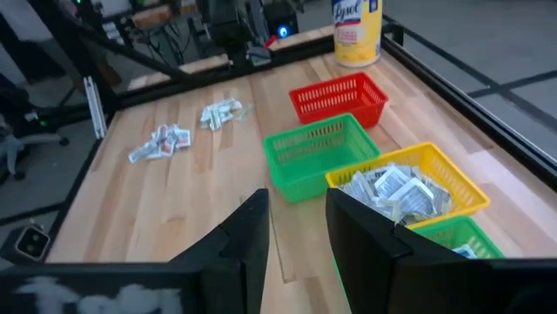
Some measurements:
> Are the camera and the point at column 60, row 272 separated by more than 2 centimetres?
yes
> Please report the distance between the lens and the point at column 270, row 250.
Around 37.8 centimetres.
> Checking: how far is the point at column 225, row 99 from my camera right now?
It's about 69.2 centimetres away.
